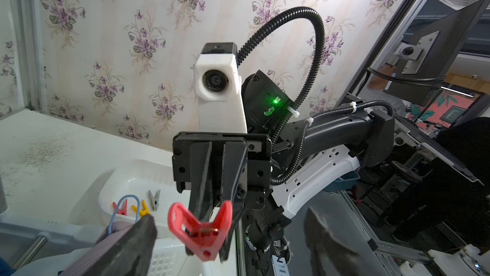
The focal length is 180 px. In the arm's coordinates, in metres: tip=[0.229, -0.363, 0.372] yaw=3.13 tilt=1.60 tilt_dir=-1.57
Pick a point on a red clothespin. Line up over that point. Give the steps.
Red clothespin: pixel (205, 239)
Spot straight below the gripper: (229, 225)
Error right in the image: about -0.010 m
Error up in the image: about -0.001 m
Image right, in the arm's axes = (cos(yaw), sin(yaw)) = (cos(3.13), sin(3.13)) = (-1.000, 0.012)
Image up, in the arm's axes = (-sin(yaw), cos(yaw)) = (-0.012, -1.000)
Move = error right * image right + error up * image up = -0.010 * (-1.000, 0.012) + (-0.001) * (-0.012, -1.000) = (0.010, 0.001) m
New position = tip + move = (0.229, -0.363) + (0.010, 0.001) = (0.239, -0.362) m
Distance to move = sqrt(0.010^2 + 0.001^2) = 0.010 m
Lined up before the move (within 0.02 m)? 0.010 < 0.02, so yes
